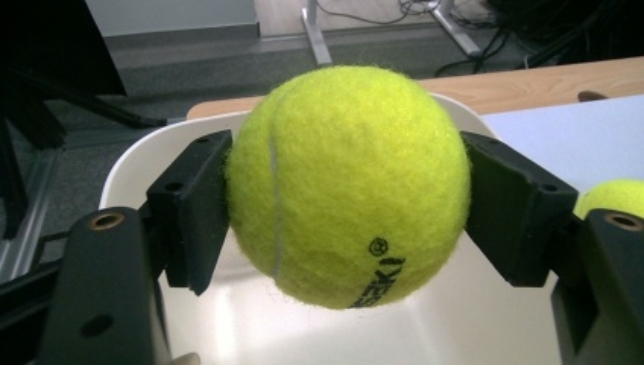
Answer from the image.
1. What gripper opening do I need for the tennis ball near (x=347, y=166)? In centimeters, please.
About 6.7 cm, judging by the image.
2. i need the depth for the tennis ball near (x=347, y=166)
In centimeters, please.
Roughly 7.7 cm.
